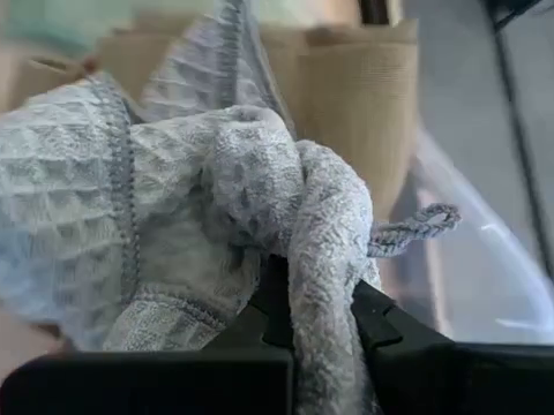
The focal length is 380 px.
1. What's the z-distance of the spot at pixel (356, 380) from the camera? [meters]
0.064m.
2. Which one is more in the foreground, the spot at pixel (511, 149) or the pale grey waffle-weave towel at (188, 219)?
The pale grey waffle-weave towel at (188, 219).
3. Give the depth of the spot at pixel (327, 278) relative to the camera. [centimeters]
7.4cm.
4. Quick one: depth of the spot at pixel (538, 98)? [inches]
65.4in.
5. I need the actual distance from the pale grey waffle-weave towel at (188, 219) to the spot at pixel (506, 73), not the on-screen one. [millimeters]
1904mm.
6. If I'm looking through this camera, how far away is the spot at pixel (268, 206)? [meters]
0.094m.
